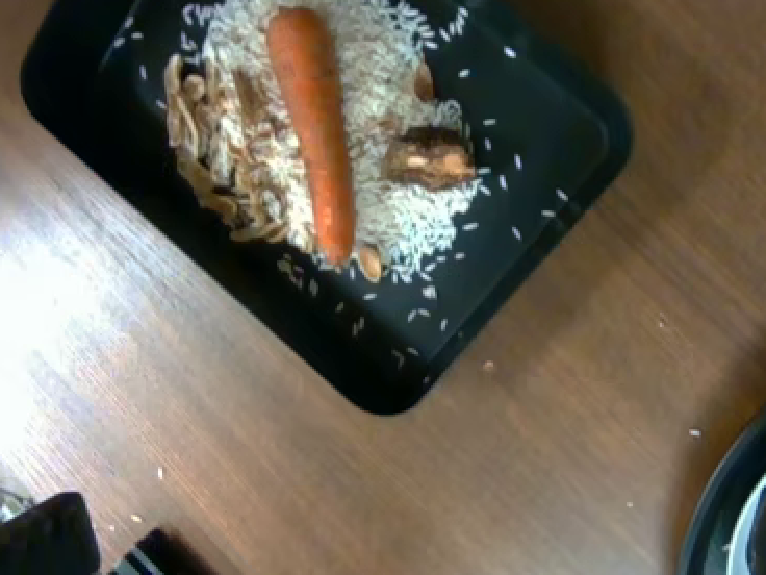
how much do i slide the jaws over and up or down so they're lined up on the carrot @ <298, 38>
(Unit: inches)
2.4 inches left; 1.5 inches up
wrist view, how much up or down to line the jaws with the shallow black tray @ <115, 26>, in inches?
1.5 inches up
Tell me which way, left or right, the TCP should go for the shallow black tray @ <115, 26>.
left
Guess how far the shallow black tray @ <115, 26> is from the lens. (Unit: inches)
14.6 inches
What is the depth gap between the gripper fingertips and the carrot, along the approach direction only, in inches?
10.5 inches
